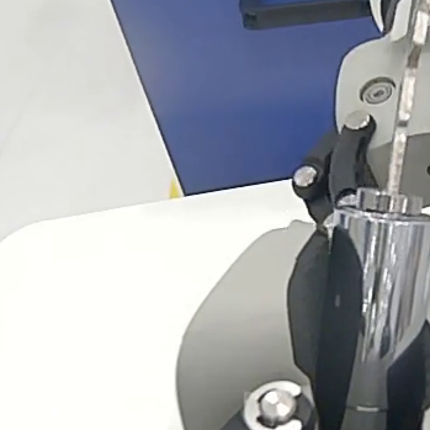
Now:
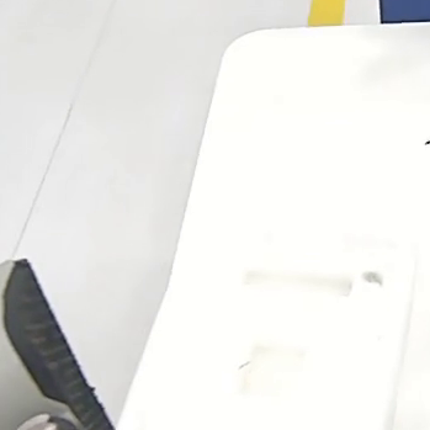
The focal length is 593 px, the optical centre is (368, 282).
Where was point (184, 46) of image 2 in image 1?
hidden
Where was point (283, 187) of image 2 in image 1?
[34, 396]
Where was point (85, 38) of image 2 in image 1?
out of view
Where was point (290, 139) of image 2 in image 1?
[50, 338]
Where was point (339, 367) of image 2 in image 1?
out of view
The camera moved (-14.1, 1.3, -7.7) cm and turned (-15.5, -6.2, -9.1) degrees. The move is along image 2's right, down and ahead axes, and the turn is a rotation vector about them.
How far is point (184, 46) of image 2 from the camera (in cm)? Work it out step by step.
In image 1: hidden, so can't triangulate
Depth by eye ≈ 162.4 cm
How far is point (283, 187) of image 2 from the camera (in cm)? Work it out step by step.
In image 1: (34, 396)
Lens distortion: too large to triangulate
Depth by eye ≈ 59.4 cm
